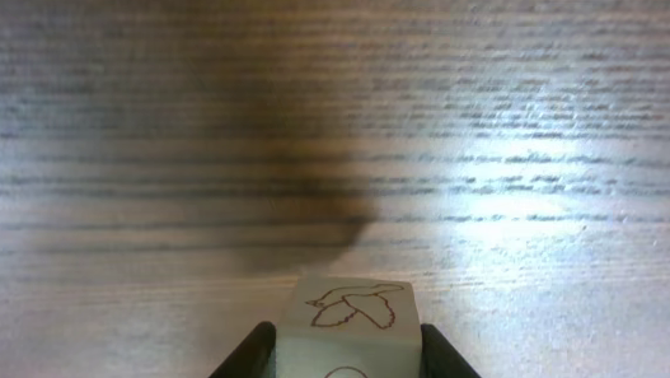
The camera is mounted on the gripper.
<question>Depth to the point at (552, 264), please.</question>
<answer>13.2 centimetres.</answer>
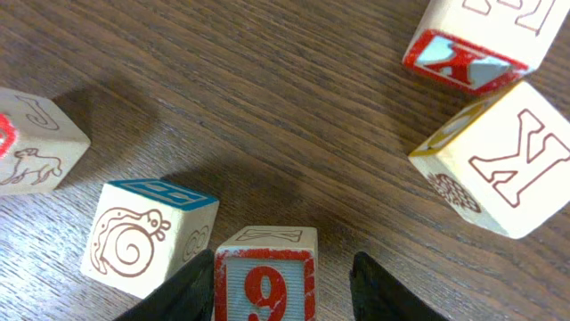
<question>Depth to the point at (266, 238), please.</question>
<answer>9.0 centimetres.</answer>
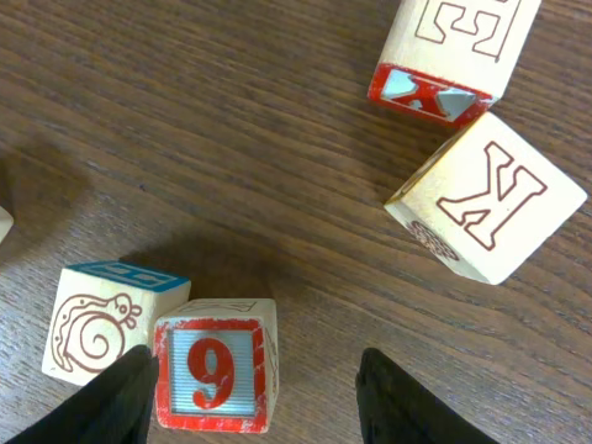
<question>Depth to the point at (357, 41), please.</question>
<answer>13.3 centimetres.</answer>
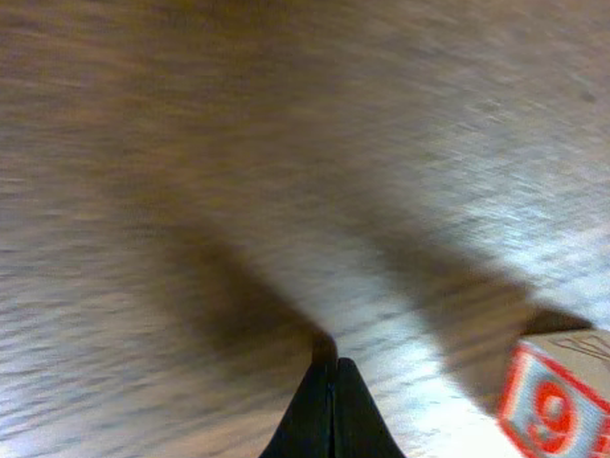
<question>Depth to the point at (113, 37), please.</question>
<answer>6.7 centimetres.</answer>
